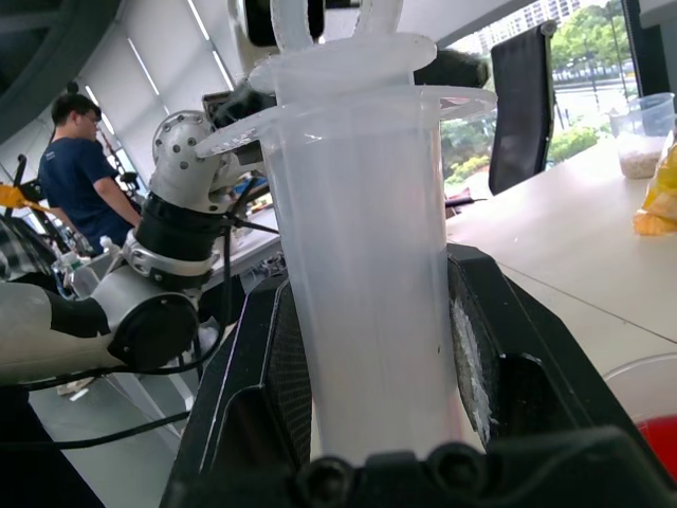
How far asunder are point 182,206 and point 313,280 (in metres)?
0.231

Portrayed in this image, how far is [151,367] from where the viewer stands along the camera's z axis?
1.048 ft

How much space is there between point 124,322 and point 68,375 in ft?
0.177

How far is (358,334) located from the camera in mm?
81

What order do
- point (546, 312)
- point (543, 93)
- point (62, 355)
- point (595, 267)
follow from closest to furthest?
point (546, 312) → point (62, 355) → point (595, 267) → point (543, 93)

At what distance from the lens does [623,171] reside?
612mm

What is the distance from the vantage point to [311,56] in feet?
0.234

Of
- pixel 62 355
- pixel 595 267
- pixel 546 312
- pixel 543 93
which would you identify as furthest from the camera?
pixel 543 93

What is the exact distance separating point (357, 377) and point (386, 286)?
0.020 metres

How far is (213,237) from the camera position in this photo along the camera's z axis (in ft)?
1.025

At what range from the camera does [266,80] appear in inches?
2.96

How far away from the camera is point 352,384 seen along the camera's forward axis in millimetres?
85

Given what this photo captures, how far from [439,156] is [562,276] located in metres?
0.423

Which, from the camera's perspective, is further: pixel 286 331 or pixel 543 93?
pixel 543 93

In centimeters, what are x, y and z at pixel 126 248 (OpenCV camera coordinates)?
(-15.0, -0.4, 30.1)

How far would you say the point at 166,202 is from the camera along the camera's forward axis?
0.282 m

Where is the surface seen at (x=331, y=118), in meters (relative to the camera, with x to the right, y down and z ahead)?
(0.000, -0.023, 0.071)

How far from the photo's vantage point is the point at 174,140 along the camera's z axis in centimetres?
27.5

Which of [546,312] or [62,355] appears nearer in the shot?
[546,312]

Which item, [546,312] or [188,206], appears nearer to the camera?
[546,312]

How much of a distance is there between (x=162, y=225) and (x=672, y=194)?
1.618 feet

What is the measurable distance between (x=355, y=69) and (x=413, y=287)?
41mm

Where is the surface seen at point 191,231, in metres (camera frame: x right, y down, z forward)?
(-0.100, -0.016, 0.295)
